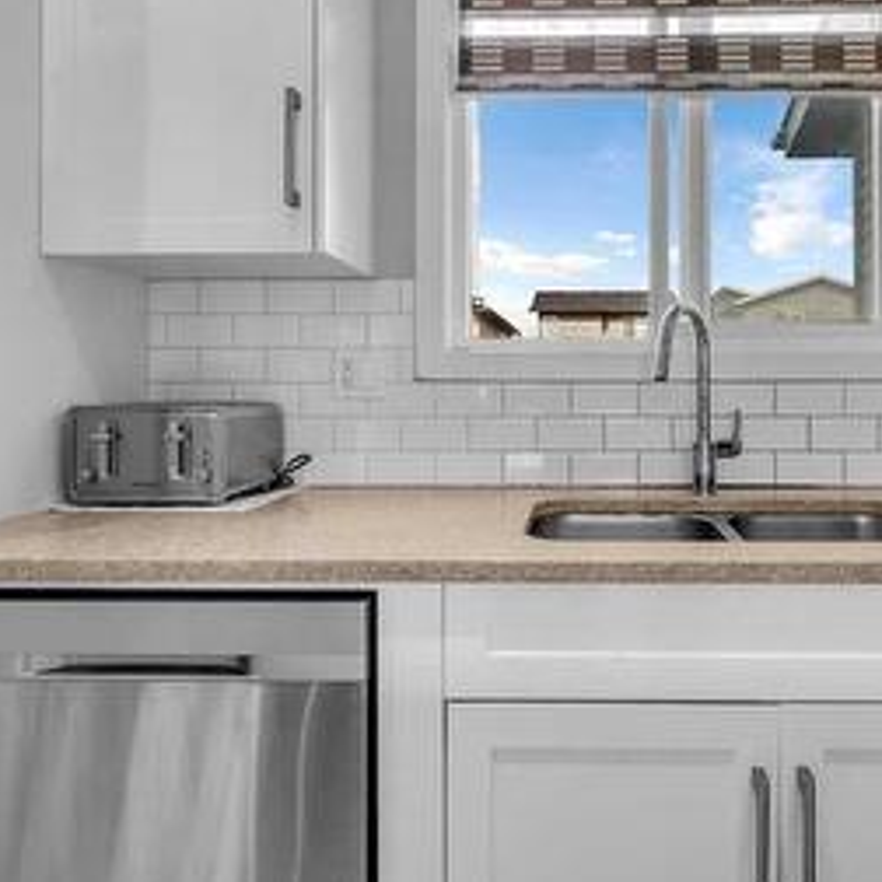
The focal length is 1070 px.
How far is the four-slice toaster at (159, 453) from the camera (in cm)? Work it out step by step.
Endpoints: (61, 452), (285, 452)
Physical size ≈ 40.6 cm
Size in the image = 285 - 61 = 224 px
Distance from the camera = focal length · physical size / size in the image = 1070 · 40.6 / 224 = 193.9 cm
